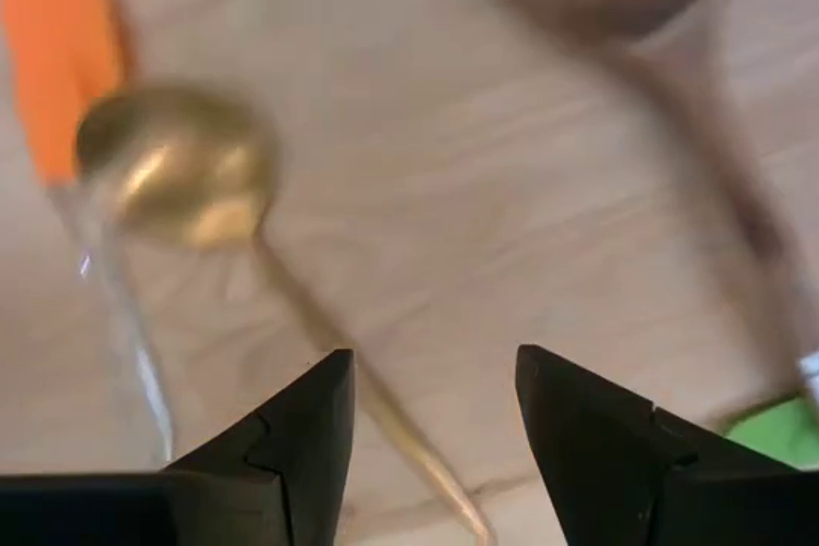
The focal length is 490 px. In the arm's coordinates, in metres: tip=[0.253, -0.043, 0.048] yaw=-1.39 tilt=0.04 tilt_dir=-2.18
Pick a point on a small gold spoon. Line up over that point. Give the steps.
Small gold spoon: pixel (175, 143)
Going straight down, the gripper lands at: (412, 272)
Error right in the picture ≈ -0.072 m
Error up in the picture ≈ 0.043 m
Picture right, in the arm's axes = (cos(yaw), sin(yaw)) = (cos(-1.39), sin(-1.39)) = (0.180, -0.984)
Picture up, in the arm's axes = (-sin(yaw), cos(yaw)) = (0.984, 0.180)
Move = error right × picture right + error up × picture up = -0.072 × (0.180, -0.984) + 0.043 × (0.984, 0.180) = (0.029, 0.079) m
Target = tip + move = (0.253, -0.043) + (0.029, 0.079) = (0.282, 0.036) m
Distance to move = √(0.029² + 0.079²) = 0.084 m
Lined up already (within 0.02 m)? 0.084 ≥ 0.02, so no
